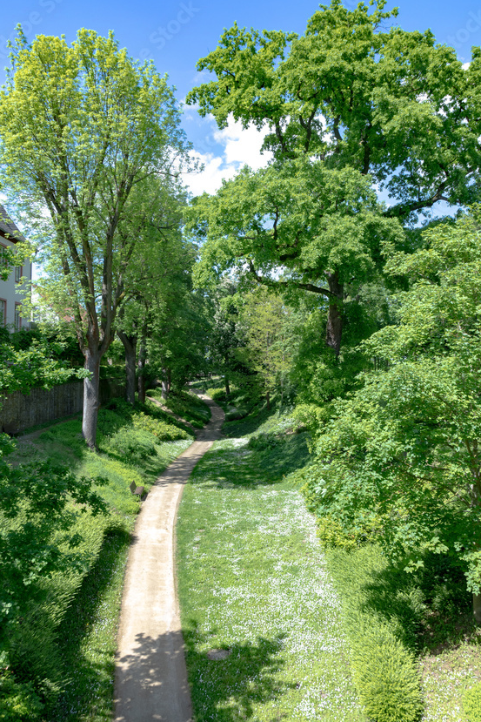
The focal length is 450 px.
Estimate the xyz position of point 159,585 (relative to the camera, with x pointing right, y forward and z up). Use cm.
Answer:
(-231, 1298, -639)

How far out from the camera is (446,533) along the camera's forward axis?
28.7ft

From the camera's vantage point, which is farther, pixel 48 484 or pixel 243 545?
pixel 243 545

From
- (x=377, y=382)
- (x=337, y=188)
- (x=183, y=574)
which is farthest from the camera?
(x=337, y=188)

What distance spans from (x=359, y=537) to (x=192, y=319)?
76.1 ft

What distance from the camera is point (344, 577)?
12277mm

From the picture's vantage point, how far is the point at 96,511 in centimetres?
829

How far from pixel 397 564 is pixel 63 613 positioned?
7470 millimetres

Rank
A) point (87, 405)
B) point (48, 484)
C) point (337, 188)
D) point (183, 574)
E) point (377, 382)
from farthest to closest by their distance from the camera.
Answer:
point (87, 405) > point (337, 188) > point (183, 574) > point (377, 382) > point (48, 484)

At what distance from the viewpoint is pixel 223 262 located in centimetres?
1917

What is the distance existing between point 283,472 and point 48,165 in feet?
56.5

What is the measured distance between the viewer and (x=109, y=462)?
2095 cm

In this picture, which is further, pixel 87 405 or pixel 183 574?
pixel 87 405

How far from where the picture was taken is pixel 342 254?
53.3 feet

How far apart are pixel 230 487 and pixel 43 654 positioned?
12953 mm

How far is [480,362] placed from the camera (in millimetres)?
8637

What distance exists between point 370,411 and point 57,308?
48.6ft

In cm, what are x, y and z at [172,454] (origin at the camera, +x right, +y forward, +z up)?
(-429, 2839, -584)

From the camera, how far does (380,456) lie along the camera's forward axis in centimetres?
890

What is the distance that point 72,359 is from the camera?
2900cm

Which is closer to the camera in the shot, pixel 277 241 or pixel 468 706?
pixel 468 706

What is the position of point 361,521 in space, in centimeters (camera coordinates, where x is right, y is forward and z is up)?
(242, 914, -319)

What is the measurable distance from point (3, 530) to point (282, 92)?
19.0 m
